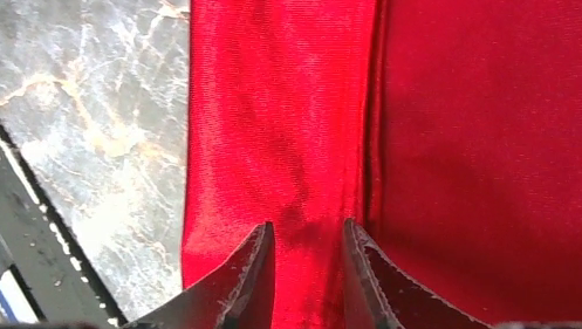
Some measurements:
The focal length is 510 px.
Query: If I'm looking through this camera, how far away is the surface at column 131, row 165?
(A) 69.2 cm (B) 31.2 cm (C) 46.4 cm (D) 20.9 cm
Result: (D)
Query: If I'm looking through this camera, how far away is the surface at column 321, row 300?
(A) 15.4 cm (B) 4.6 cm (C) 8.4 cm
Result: (A)
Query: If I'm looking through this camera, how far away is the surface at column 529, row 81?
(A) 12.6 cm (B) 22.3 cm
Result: (A)
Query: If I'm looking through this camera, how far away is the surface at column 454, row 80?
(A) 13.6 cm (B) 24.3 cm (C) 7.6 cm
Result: (A)
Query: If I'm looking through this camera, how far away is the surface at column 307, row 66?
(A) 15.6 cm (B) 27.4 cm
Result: (A)
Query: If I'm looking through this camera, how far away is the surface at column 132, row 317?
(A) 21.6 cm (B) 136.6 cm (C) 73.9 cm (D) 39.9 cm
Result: (A)
